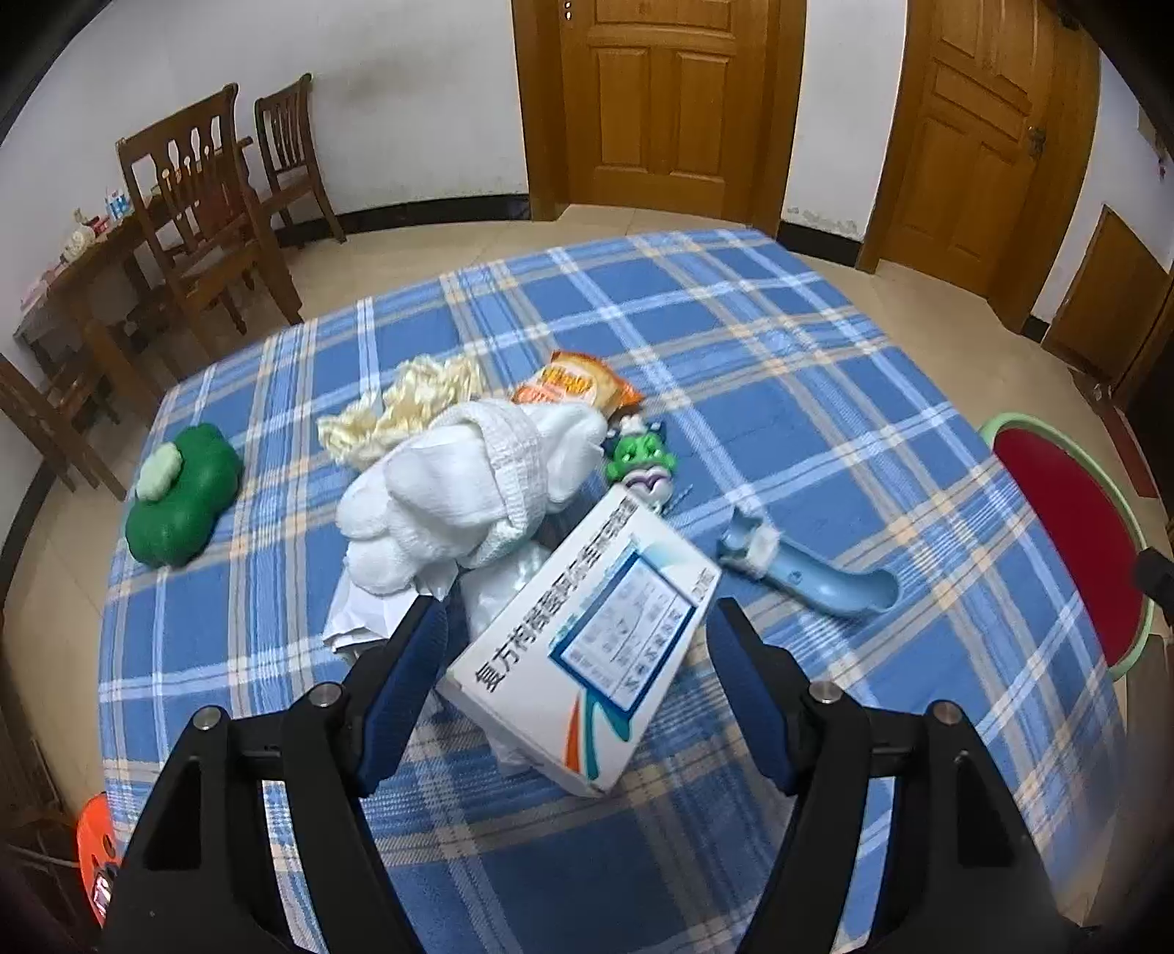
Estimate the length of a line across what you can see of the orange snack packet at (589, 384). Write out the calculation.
Physical size ≈ 5.1 cm
Edges: (533, 375), (638, 392)
Size in the image = √((638 - 533)² + (392 - 375)²) = 106 px
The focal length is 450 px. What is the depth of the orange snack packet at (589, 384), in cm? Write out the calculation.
Distance = focal length · physical size / size in the image = 450 · 5.1 / 106 = 21.7 cm
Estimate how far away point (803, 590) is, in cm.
15.3
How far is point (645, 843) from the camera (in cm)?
11.2
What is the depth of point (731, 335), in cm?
25.1
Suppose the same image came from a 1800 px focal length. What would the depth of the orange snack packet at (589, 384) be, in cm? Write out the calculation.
Distance = focal length · physical size / size in the image = 1800 · 5.1 / 106 = 86.6 cm
